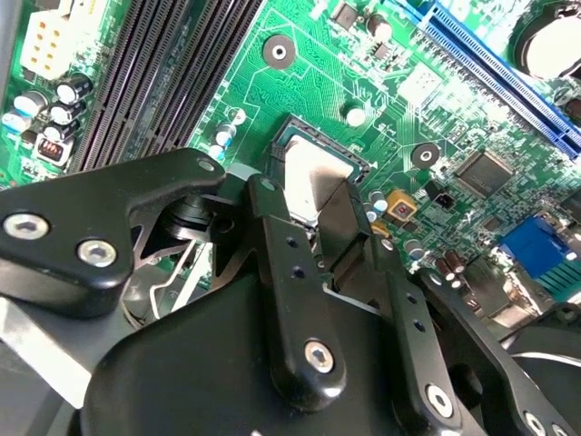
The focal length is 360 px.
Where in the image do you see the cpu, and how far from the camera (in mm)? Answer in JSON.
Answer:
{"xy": [308, 177], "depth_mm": 153}

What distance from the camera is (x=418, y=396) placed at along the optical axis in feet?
0.225

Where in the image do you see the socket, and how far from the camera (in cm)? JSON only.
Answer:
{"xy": [329, 138], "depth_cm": 14.9}

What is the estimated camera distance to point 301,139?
144 millimetres

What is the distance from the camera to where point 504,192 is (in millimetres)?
167

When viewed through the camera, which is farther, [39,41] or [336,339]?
[39,41]

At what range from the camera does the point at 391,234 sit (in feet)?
0.592

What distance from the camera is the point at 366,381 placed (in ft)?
0.243

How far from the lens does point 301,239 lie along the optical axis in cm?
9.4

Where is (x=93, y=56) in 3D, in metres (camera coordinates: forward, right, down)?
(0.129, -0.072, -0.058)

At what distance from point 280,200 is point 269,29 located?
63 mm

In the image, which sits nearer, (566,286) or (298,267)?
(298,267)

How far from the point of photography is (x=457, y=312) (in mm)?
109

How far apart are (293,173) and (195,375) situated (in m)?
0.105

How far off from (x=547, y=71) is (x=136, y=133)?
0.514 feet

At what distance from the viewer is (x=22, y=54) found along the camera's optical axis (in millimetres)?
118

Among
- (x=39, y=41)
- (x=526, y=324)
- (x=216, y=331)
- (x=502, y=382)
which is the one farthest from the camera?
(x=526, y=324)

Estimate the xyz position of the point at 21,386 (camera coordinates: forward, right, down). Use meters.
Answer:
(0.209, -0.157, 0.100)

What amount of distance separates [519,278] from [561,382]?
55mm

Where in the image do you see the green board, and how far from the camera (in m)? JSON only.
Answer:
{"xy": [300, 74], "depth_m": 0.135}
